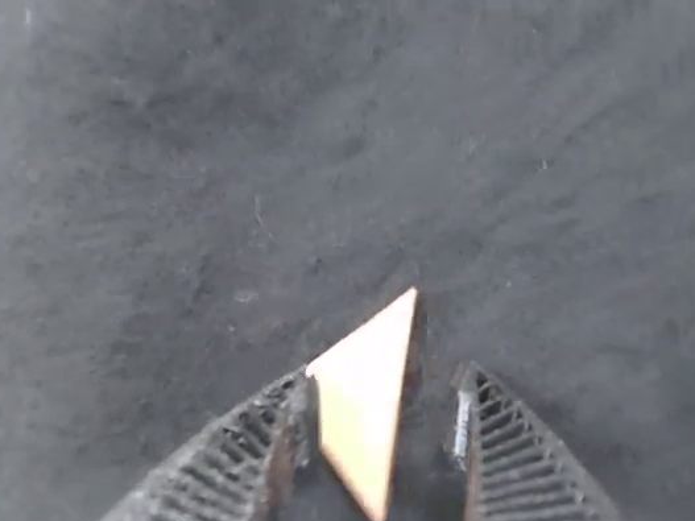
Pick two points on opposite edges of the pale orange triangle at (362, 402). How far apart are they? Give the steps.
Physical size ≈ 1.6 cm
Edge pixels: (318, 396), (399, 407)
Size in pixels = √((399 - 318)² + (407 - 396)²) = 82 px
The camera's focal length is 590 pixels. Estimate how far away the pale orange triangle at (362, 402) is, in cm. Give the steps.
Distance = focal length · physical size / size in pixels = 590 · 1.6 / 82 = 11.5 cm
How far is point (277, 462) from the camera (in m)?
0.10
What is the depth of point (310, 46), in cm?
12.6
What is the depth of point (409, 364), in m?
0.13
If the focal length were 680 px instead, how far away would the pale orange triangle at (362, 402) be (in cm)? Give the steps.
Distance = focal length · physical size / size in pixels = 680 · 1.6 / 82 = 13.3 cm
